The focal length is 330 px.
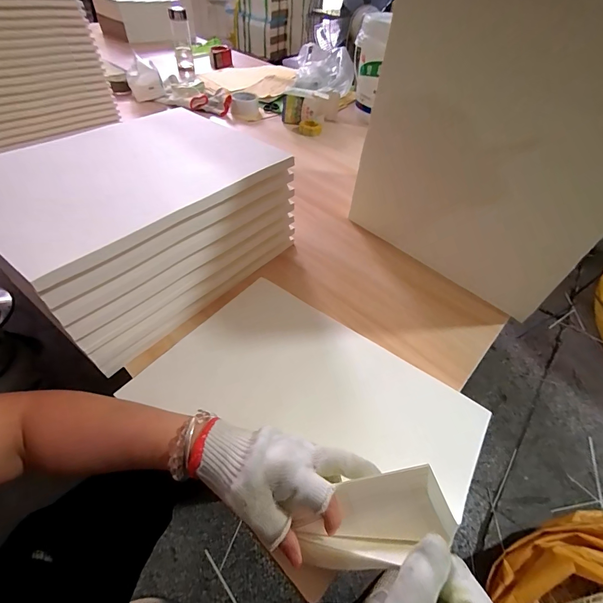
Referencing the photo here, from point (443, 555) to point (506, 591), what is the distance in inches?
33.32

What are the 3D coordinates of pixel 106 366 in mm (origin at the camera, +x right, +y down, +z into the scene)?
(-239, 80, 400)

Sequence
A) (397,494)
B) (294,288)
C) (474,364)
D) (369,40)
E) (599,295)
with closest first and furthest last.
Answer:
(397,494) → (474,364) → (294,288) → (369,40) → (599,295)

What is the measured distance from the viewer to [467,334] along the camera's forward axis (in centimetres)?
50.0

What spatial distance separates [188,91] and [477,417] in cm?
117.4

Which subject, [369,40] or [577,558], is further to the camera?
[369,40]

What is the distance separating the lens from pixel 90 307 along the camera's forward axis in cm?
35.3

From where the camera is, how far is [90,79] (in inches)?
30.63

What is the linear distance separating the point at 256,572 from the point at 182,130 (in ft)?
3.552

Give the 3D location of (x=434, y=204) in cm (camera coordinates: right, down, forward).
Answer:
(22.8, -16.6, 55.9)

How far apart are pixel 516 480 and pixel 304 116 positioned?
1373 millimetres

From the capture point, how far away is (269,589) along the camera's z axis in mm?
873

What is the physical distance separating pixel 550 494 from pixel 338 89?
1.483 metres

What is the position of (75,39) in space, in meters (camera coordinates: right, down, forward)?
(-0.497, -0.577, 0.718)

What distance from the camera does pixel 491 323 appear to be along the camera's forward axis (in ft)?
1.713

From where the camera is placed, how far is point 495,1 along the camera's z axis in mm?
367

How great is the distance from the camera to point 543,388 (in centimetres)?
132.2

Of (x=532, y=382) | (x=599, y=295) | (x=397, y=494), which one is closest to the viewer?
(x=397, y=494)

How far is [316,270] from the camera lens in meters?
0.571

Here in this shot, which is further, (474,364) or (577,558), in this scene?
(577,558)

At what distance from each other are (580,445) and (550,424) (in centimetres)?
10.5

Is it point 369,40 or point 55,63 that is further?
point 369,40

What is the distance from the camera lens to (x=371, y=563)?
9.85 inches
